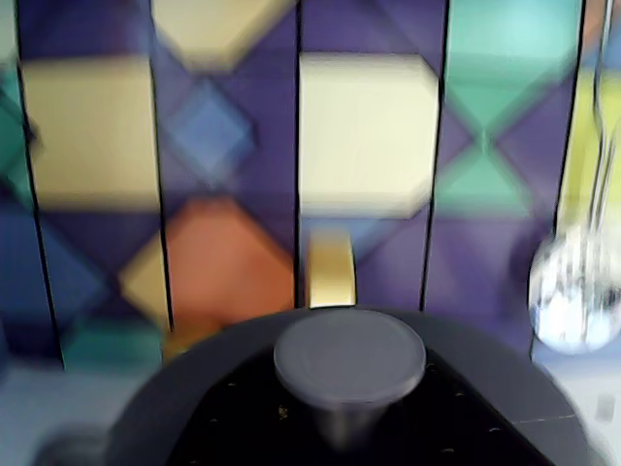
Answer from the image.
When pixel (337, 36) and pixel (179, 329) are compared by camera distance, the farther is pixel (179, 329).
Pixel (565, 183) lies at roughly 10.2 inches from the camera.
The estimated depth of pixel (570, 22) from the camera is 9.3 inches.
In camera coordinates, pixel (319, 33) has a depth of 9.3 inches.
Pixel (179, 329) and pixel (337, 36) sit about 5.6 inches from each other.
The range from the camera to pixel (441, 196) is 10.3 inches.
